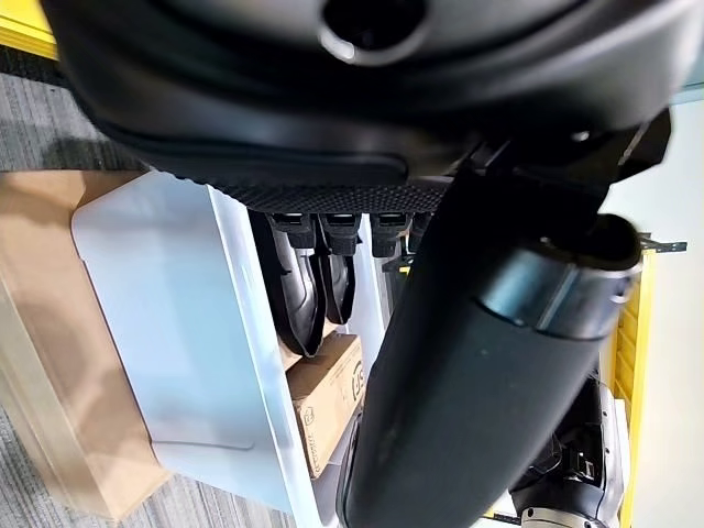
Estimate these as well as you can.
Which of these is closer to the viewer: the spot at pixel [67, 388] or the spot at pixel [332, 416]? Answer in a sentence. Answer: Between the spot at pixel [67, 388] and the spot at pixel [332, 416], the one closer to the camera is the spot at pixel [67, 388].
Find the depth of the spot at pixel [208, 506]. Answer in cm. Answer in a sentence. Answer: The picture puts the spot at pixel [208, 506] at a depth of 84cm.
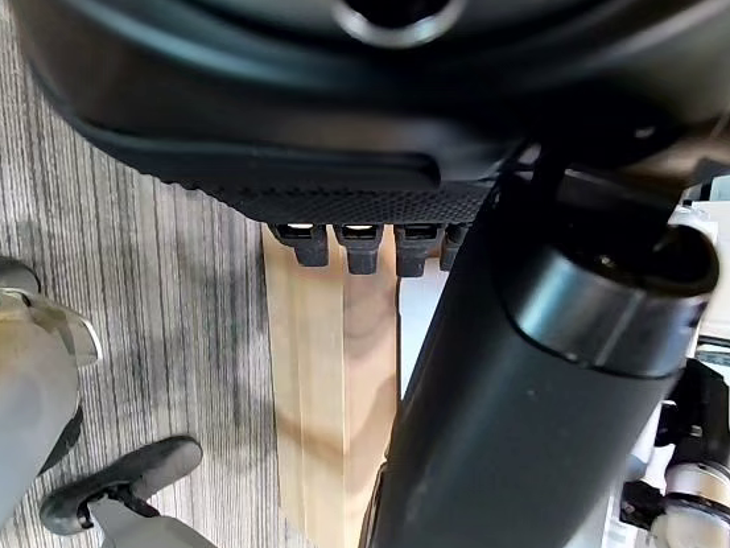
Which of these is closer to the viewer: the spot at pixel [573, 387] or the spot at pixel [126, 300]? Answer in a sentence. Answer: Between the spot at pixel [573, 387] and the spot at pixel [126, 300], the one closer to the camera is the spot at pixel [573, 387].
Find the depth of the spot at pixel [314, 462]. Answer in cm. Answer in a sentence. Answer: The picture puts the spot at pixel [314, 462] at a depth of 58cm.
